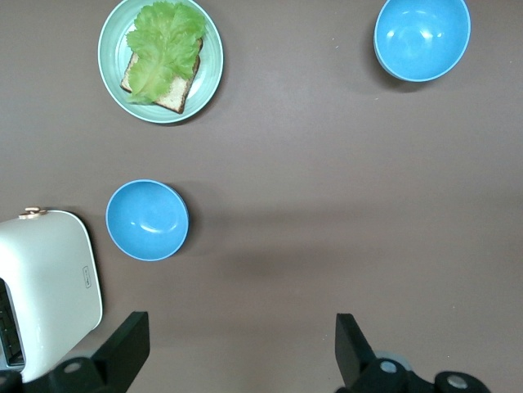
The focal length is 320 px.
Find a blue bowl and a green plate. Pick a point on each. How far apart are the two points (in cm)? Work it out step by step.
Blue bowl: at (145, 214), depth ≈ 54.6 cm
Green plate: at (115, 53), depth ≈ 50.6 cm
Offset in the image plane ≈ 26.3 cm
Depth offset = 54.6 − 50.6 = 4.0 cm
Distance = √(offset in the image plane² + depth offset²) = √(26.3² + 4.0²) = 26.6 cm
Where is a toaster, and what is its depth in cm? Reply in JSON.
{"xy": [50, 286], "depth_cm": 45.2}
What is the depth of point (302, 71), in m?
0.509
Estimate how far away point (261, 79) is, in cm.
51.4
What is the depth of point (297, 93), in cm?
51.5
